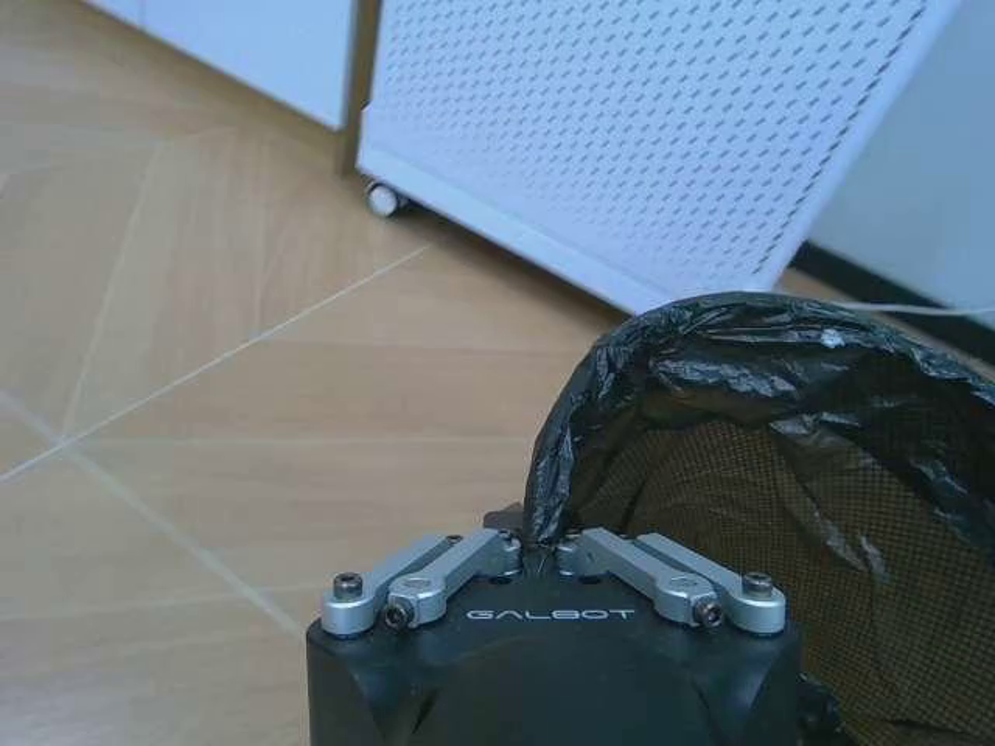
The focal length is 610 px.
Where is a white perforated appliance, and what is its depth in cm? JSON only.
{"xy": [655, 148], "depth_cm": 63.9}
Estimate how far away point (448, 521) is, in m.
0.526
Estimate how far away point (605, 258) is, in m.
0.728
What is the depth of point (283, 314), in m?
0.667
